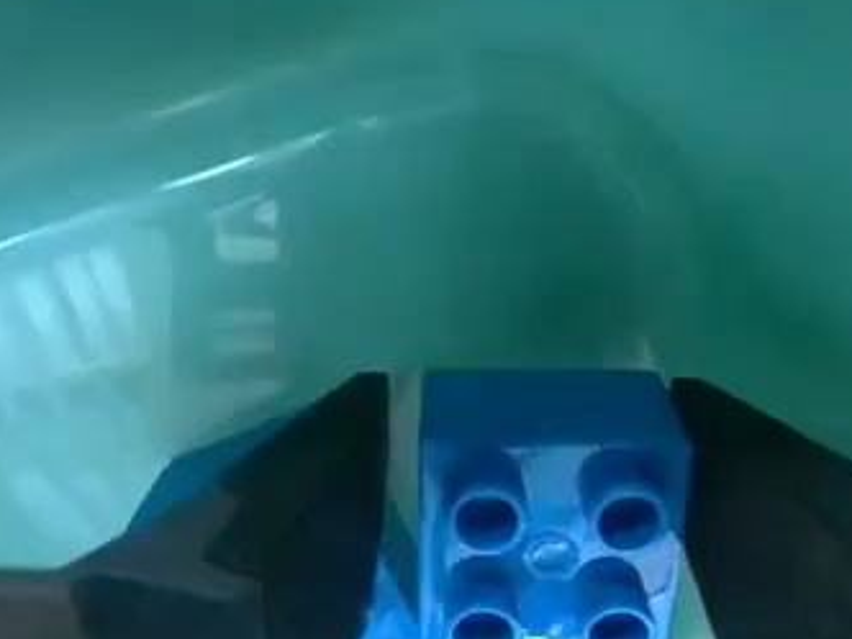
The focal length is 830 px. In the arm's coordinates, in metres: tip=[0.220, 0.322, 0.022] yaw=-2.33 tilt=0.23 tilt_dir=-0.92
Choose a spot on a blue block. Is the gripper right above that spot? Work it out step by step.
Blue block: pixel (555, 452)
Going straight down, the gripper lands at: (523, 419)
Offset right in the picture ≈ 0.001 m
Offset up in the picture ≈ 0.002 m
Picture right, in the arm's axes = (cos(yaw), sin(yaw)) = (cos(-2.33), sin(-2.33)) = (-0.688, -0.725)
Picture up, in the arm's axes = (-sin(yaw), cos(yaw)) = (0.725, -0.688)
Move = offset right × picture right + offset up × picture up = 0.001 × (-0.688, -0.725) + 0.002 × (0.725, -0.688) = (0.001, -0.002) m
New position = tip + move = (0.220, 0.322) + (0.001, -0.002) = (0.221, 0.320) m
Length of the move = √(0.001² + (-0.002)²) = 0.002 m
Lined up (within 0.02 m)? 0.002 < 0.02, so yes
